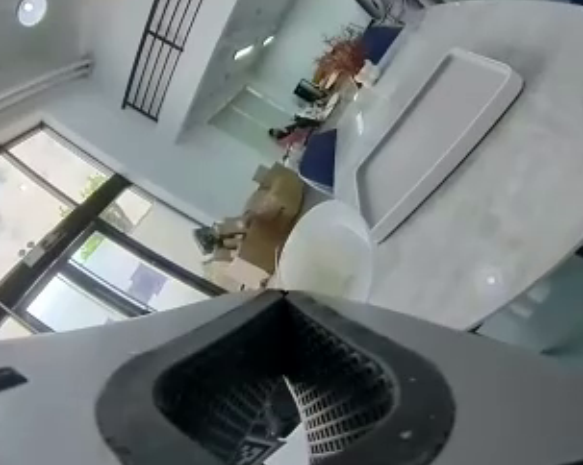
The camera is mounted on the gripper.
**Question:** Could you estimate how far point 39,285 is from the camera? A rough figure will do.
**Answer:** Estimated at 2.8 metres.

**Question:** Could you estimate how far the plate at 328,243 is from the camera? A rough figure will do.
**Answer:** 0.3 metres from the camera.

**Question:** Estimate the distance that separates the plate at 328,243 and point 476,262. A rough figure will do.
**Answer:** Somewhere around 0.2 metres.

**Question:** Which is the far one, point 476,262 or point 158,177?
**Answer:** Point 158,177 is the more distant one.

**Question:** Compute the norm of the vector from point 24,252 to point 197,116. A rough figure will do.
**Answer:** I'd say 3.8 metres.

**Question:** Which of point 197,116 and point 210,16 is at the greater distance from the camera?
**Answer:** Point 197,116 is the farther one.

**Question:** Is the camera more than 2 metres away from point 24,252?
**Answer:** yes

